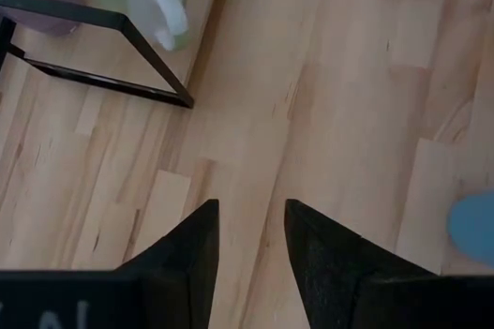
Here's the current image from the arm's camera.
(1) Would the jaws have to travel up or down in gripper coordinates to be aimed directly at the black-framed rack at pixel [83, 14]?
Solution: Up
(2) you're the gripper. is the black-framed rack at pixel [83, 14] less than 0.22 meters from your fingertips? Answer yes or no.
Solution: Yes
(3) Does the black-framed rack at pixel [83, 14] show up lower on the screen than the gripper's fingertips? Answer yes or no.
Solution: No
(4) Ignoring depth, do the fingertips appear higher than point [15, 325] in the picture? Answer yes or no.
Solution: Yes
